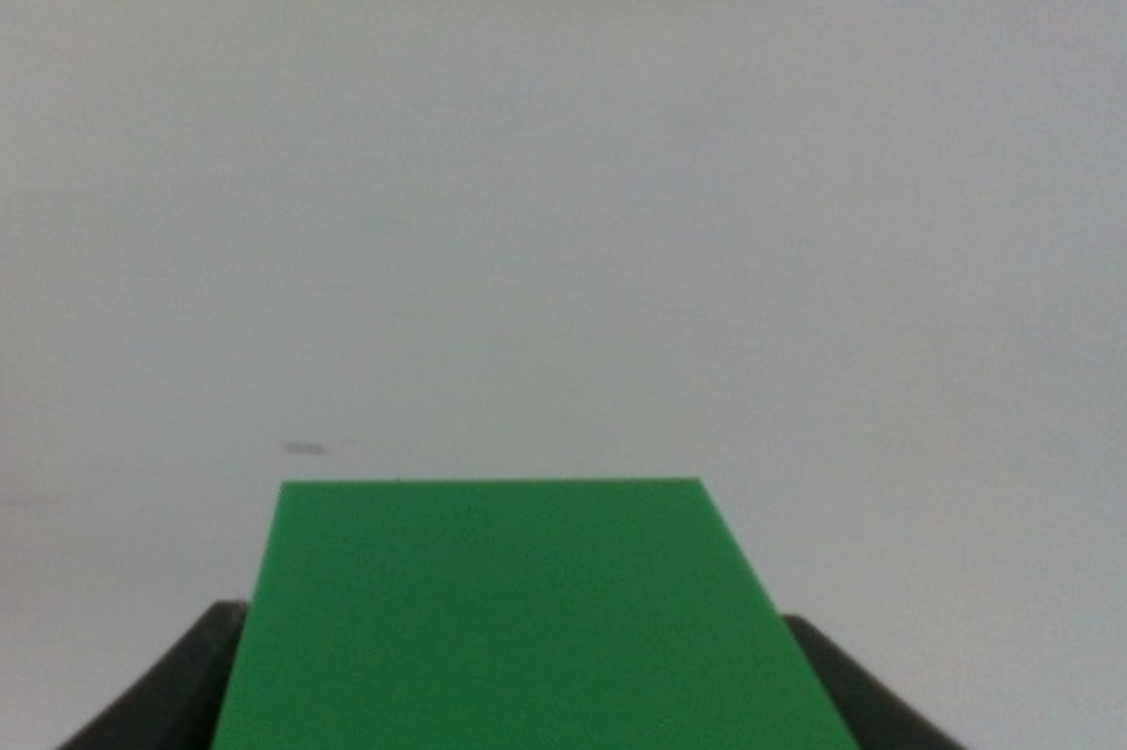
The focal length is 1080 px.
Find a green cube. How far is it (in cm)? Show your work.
Position in the image: (521, 667)
Opposite edges: (239, 655), (801, 655)
Size in pixels = 801 − 239 = 562 px
Actual size ≈ 5.3 cm
Distance = focal length × actual size ÷ size in pixels = 1080 × 5.3 ÷ 562 = 10.2 cm
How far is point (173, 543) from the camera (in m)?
0.281
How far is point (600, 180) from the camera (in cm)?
26.1
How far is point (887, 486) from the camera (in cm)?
26.6
